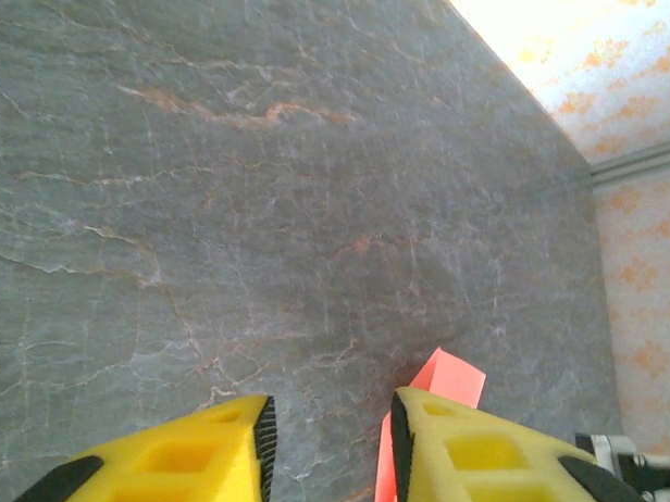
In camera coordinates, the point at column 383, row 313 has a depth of 12.8 inches.
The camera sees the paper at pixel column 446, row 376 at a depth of 13.3 inches.
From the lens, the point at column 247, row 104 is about 10.8 inches away.
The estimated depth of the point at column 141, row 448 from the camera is 2.7 inches.
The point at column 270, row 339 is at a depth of 9.9 inches.
